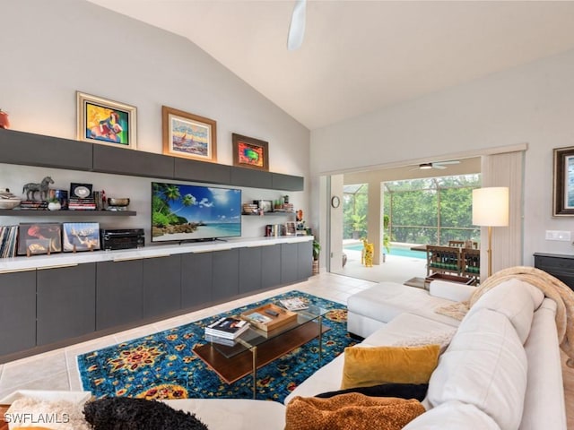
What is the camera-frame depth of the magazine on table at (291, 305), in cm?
252.7
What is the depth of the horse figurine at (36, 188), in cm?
255.5
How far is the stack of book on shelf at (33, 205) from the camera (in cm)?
248.2
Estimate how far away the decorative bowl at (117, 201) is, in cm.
298.0
